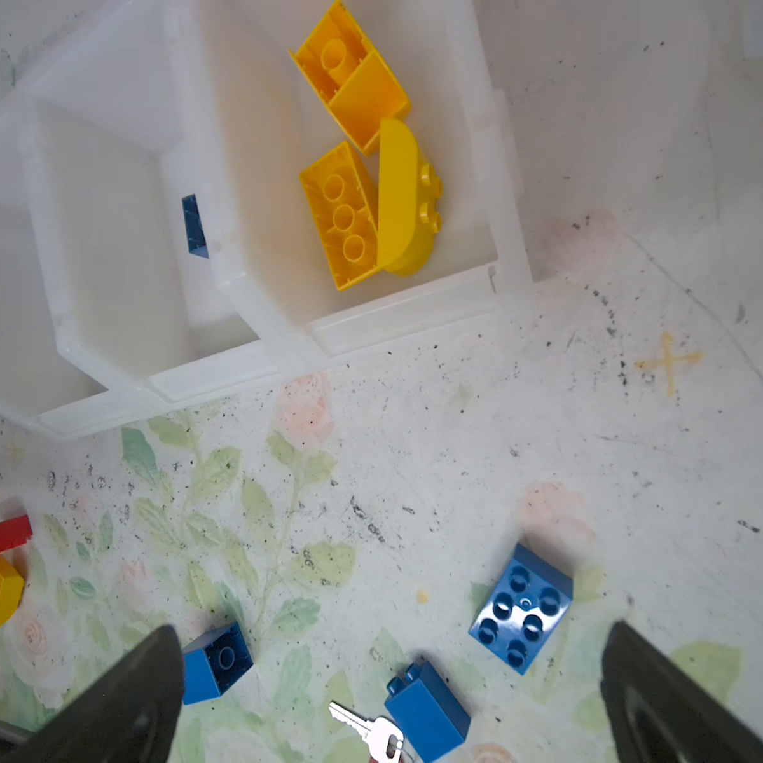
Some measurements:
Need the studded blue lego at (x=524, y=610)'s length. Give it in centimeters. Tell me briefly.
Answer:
close to 5.1 centimetres
